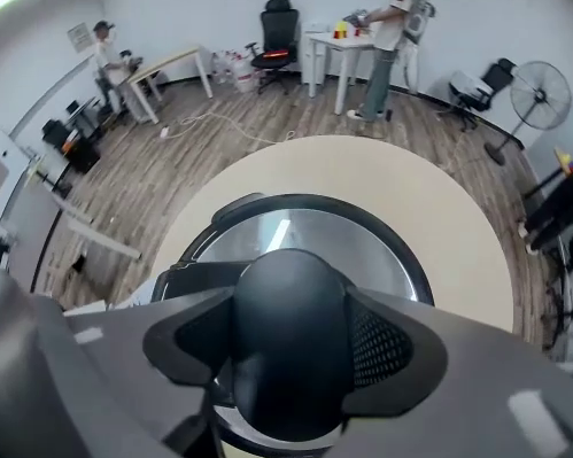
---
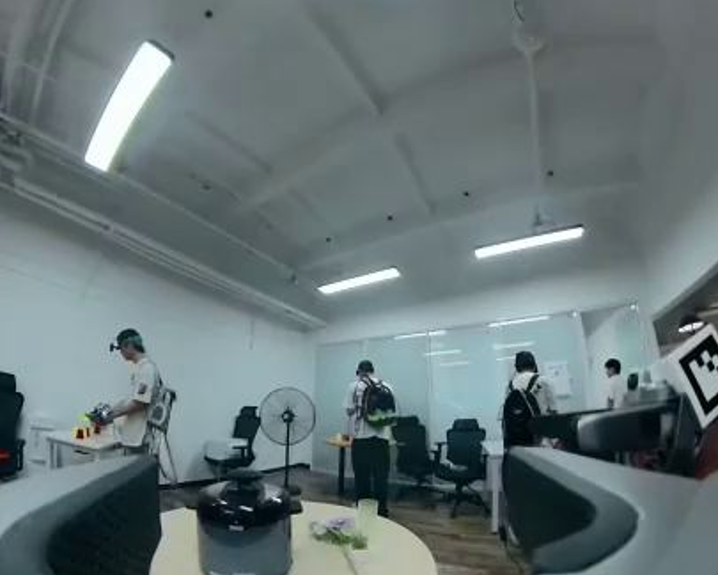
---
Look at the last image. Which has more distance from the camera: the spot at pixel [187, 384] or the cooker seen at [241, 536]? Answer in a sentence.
Seen from the camera, of the cooker seen at [241, 536] and the spot at pixel [187, 384] the further one is the spot at pixel [187, 384].
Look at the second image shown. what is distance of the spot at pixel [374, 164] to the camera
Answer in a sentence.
The z-distance from the camera to the spot at pixel [374, 164] is 3.17m.
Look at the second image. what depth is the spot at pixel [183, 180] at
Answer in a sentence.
The spot at pixel [183, 180] appears at a camera distance of 3.03m.
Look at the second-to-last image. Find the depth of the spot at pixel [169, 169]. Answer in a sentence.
The photo places the spot at pixel [169, 169] at a depth of 1.60m.
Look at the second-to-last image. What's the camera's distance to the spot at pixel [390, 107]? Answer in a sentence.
Relative to the camera, the spot at pixel [390, 107] sits at a depth of 1.71m.
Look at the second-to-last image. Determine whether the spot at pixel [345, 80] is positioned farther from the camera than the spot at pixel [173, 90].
No.
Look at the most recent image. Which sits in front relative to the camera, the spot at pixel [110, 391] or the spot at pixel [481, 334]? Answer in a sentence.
Checking the spot at pixel [110, 391] against the spot at pixel [481, 334], the one with less depth is the spot at pixel [110, 391].
